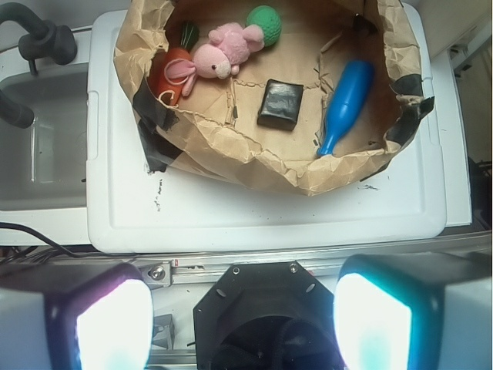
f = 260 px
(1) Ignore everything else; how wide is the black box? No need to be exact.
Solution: about 4 cm
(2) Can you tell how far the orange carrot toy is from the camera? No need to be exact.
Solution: about 27 cm
